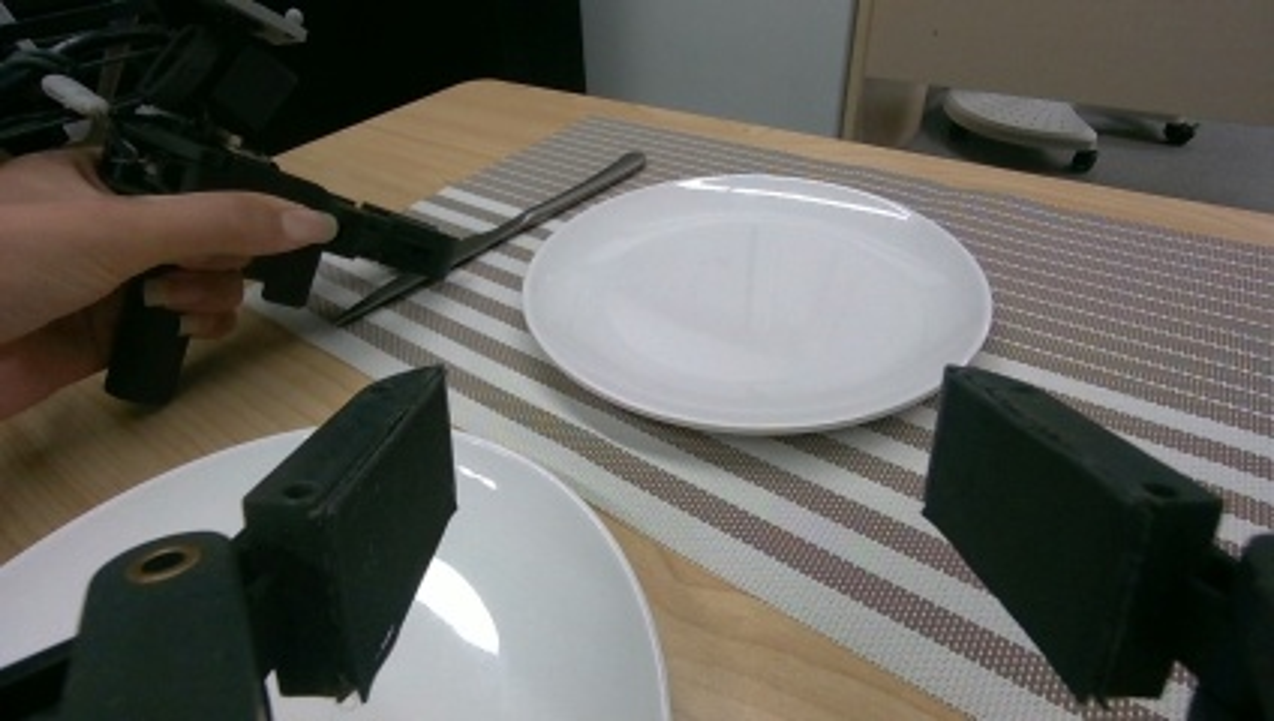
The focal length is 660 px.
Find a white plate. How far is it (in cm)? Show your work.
Pixel: (758, 304)
Endpoints: (524, 303), (990, 303)
Apparent span = 990 − 524 = 466 px
True span ≈ 19.4 cm
Depth = focal length × true span ÷ apparent span = 660 × 19.4 ÷ 466 = 27.5 cm
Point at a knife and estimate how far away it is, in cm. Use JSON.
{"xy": [629, 163], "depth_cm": 42.4}
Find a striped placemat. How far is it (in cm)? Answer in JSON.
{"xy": [1134, 304], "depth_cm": 28.7}
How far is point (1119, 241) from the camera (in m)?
0.328
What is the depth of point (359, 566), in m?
0.067
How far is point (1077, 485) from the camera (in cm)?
6.9
